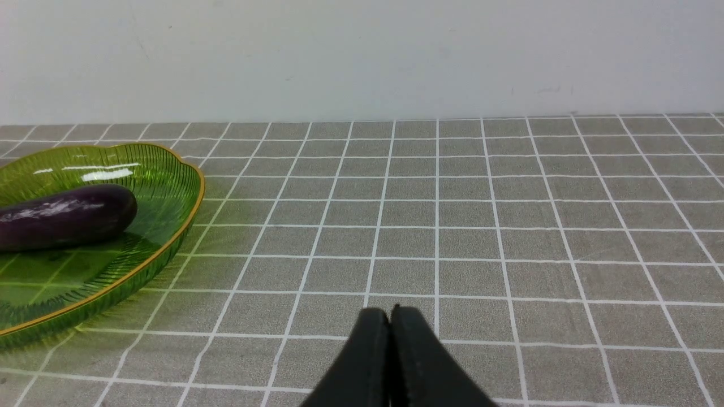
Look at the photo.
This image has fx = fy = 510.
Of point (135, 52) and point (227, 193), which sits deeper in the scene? Point (135, 52).
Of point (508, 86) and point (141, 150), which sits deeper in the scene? Point (508, 86).
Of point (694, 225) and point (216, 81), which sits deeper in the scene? Point (216, 81).
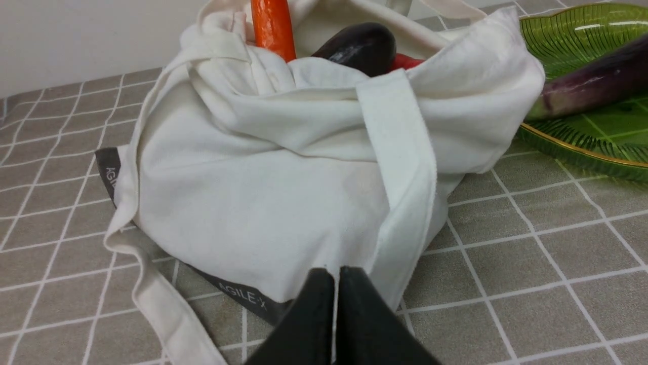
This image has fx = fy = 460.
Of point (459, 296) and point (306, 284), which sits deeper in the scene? Point (459, 296).
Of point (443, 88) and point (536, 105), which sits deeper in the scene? Point (536, 105).
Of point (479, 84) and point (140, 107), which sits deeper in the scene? Point (140, 107).
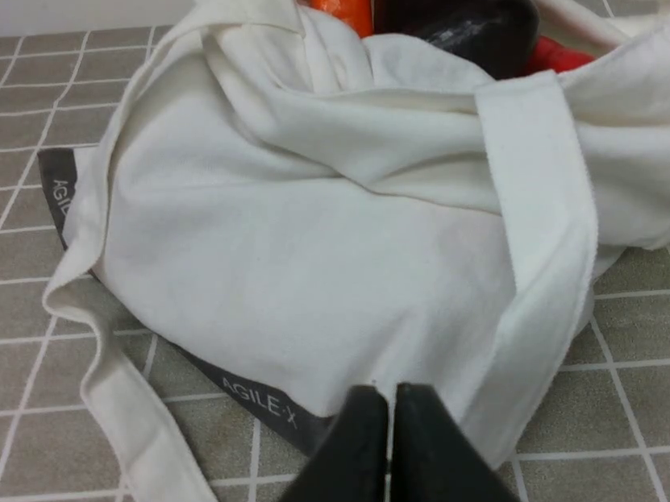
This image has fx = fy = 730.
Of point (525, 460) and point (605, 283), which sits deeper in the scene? Point (605, 283).
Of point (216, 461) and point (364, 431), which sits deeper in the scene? Point (216, 461).
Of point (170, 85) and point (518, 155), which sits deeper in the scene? Point (170, 85).
